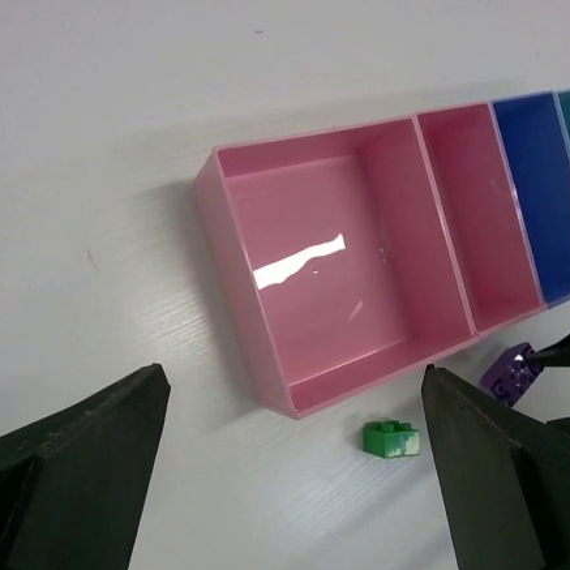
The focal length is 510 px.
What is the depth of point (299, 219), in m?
0.388
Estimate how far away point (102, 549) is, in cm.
10.6
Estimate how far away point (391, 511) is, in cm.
40.9
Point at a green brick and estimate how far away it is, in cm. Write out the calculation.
Pixel: (386, 440)
Edges: (363, 439), (419, 439)
Size in the image = 419 − 363 = 56 px
Actual size ≈ 4.3 cm
Depth = focal length × actual size / size in the image = 510 × 4.3 / 56 = 39.2 cm
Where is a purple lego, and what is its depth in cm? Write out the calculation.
Pixel: (511, 375)
Edges: (497, 359), (529, 386)
Size in the image = √((529 − 497)² + (386 − 359)²) = 42 px
Actual size ≈ 3.6 cm
Depth = focal length × actual size / size in the image = 510 × 3.6 / 42 = 43.7 cm
